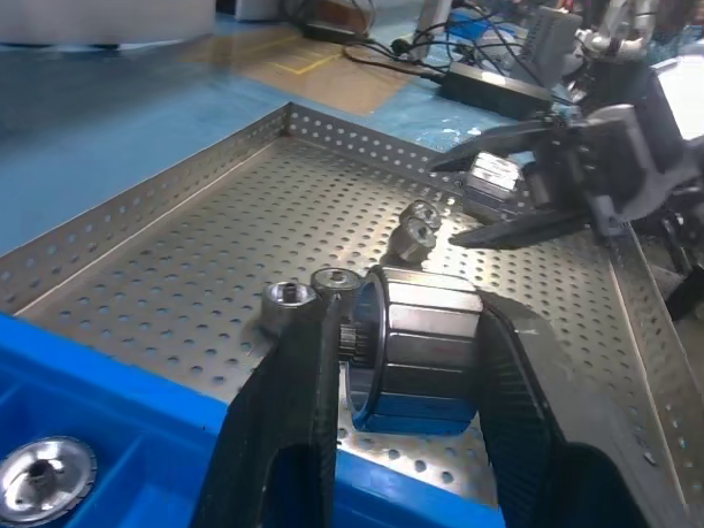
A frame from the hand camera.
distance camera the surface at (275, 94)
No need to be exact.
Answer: Roughly 64 centimetres from the viewpoint.
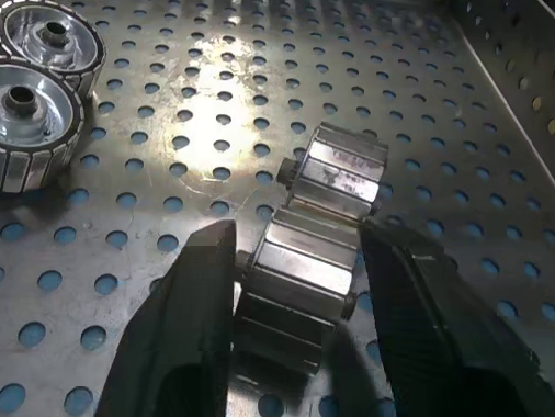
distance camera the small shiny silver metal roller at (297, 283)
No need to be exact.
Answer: Roughly 10 centimetres from the viewpoint.
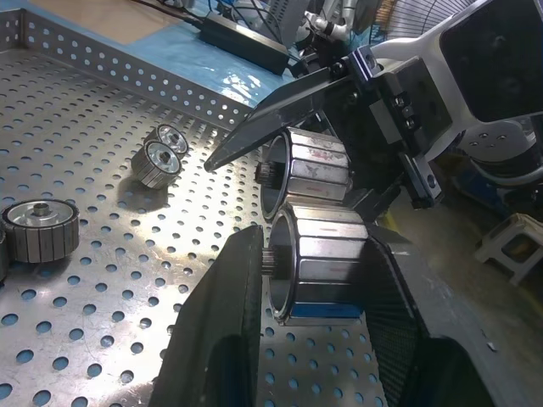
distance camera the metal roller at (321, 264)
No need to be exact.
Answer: Roughly 8 centimetres from the viewpoint.
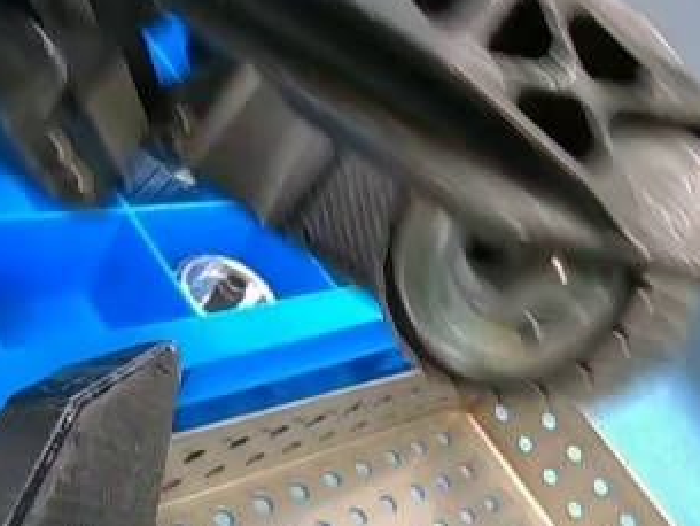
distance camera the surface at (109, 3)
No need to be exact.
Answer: Roughly 9 centimetres from the viewpoint.
